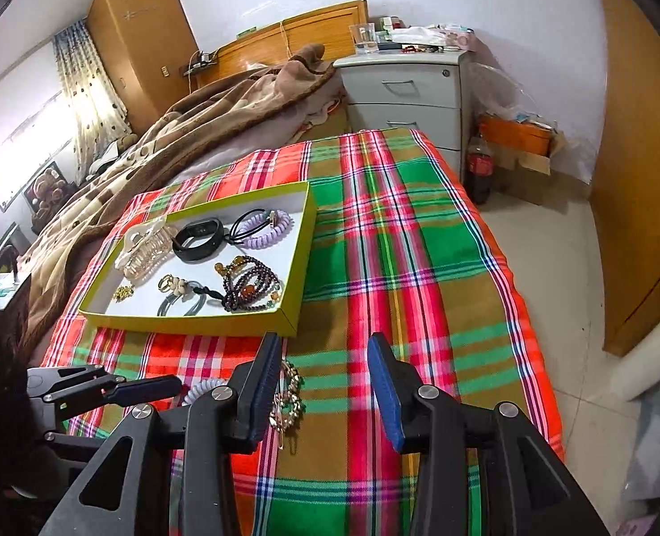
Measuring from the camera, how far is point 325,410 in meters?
0.149

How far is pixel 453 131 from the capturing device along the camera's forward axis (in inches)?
27.78

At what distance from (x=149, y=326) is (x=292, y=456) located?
0.164 meters

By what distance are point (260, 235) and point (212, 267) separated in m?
0.058

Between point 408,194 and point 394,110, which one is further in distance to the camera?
point 394,110

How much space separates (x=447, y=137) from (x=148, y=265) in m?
0.842

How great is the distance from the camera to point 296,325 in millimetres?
185

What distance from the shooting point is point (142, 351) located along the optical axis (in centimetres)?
20.6

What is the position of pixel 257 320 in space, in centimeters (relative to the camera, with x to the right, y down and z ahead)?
(-4.7, 3.4, 17.1)

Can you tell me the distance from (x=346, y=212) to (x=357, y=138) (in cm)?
18.2

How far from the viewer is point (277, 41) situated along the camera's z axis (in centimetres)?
108.8

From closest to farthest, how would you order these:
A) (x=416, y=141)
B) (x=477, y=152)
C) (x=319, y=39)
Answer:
1. (x=416, y=141)
2. (x=477, y=152)
3. (x=319, y=39)

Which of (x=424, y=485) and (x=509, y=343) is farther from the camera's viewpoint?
(x=509, y=343)

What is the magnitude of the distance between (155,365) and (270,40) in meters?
1.625

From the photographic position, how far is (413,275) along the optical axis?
19.8 centimetres

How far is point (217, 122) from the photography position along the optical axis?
638mm

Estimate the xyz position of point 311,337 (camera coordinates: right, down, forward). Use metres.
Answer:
(-0.013, 0.047, 0.184)

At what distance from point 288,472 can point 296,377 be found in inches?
2.44

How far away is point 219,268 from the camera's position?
0.788 feet

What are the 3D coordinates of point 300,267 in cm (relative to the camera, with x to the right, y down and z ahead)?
(-2.2, -0.1, 20.2)

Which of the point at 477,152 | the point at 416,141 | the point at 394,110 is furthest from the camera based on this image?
the point at 477,152

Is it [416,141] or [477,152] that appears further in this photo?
[477,152]

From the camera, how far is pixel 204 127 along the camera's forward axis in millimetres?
625
